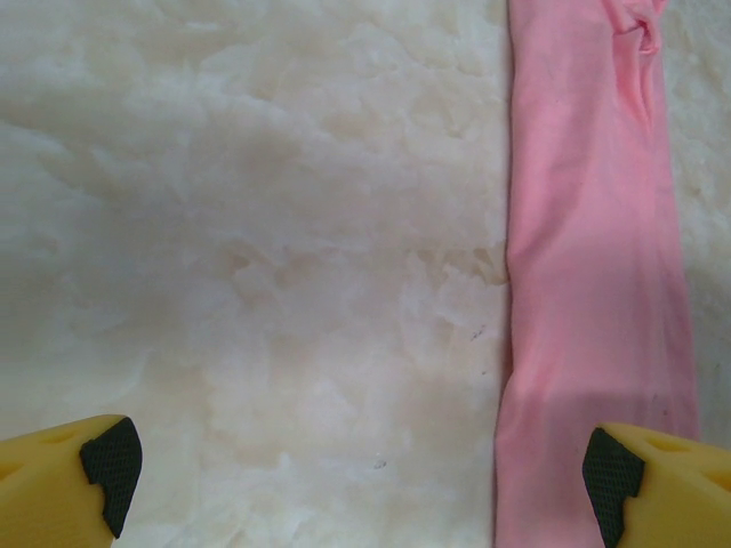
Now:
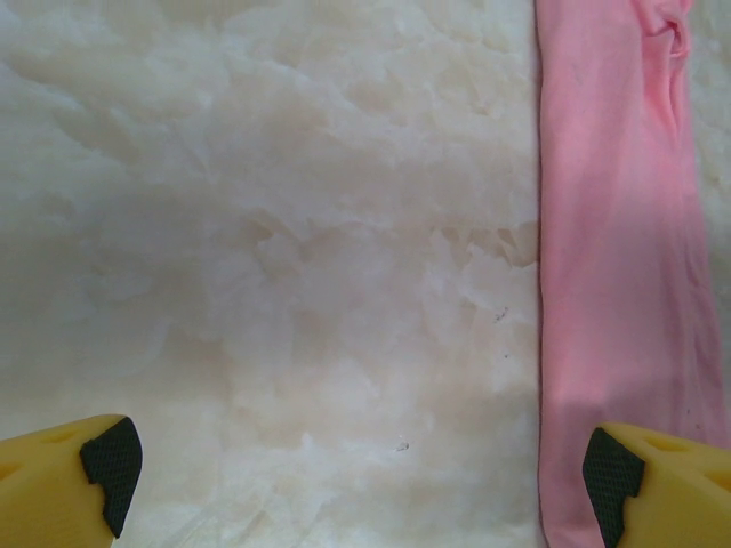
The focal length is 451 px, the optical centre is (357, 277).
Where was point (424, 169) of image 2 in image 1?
[399, 193]
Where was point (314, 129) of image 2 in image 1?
[289, 160]
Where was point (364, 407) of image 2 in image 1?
[341, 426]
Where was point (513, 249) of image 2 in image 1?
[489, 267]
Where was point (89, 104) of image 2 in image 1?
[72, 146]
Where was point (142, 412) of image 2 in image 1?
hidden
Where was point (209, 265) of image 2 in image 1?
[188, 294]
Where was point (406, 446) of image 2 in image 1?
[383, 464]
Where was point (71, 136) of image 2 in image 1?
[54, 177]
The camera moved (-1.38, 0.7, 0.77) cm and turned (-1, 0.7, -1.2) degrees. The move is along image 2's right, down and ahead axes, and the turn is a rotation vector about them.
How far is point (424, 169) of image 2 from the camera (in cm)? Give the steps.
Match in image 1: (399, 193)
Lens distortion: small
With the camera's turn undone = (399, 193) rotated by (1, -0.7, 1.2) degrees = (395, 186)
Disparity in x = 395 − 424 = -29 px
Pixels from centre = 395 − 357 = 38 px
Depth = (focal length × move right − pixels from centre × move ahead) / disparity = (451 × (-1.38) − 38 × 0.77) / (-29) = (-622.38 − 29.26) / (-29) = -651.64 / (-29) = 22.5 cm
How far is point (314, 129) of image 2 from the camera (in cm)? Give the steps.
Match in image 1: (289, 160)
Lens distortion: small
With the camera's turn undone = (289, 160) rotated by (1, -0.7, 1.2) degrees = (286, 150)
Disparity in x = 286 − 314 = -28 px
Pixels from centre = 286 − 357 = -71 px
Depth = (focal length × move right − pixels from centre × move ahead) / disparity = (451 × (-1.38) − (-71) × 0.77) / (-28) = (-622.38 − (-54.67)) / (-28) = -567.71 / (-28) = 20.3 cm
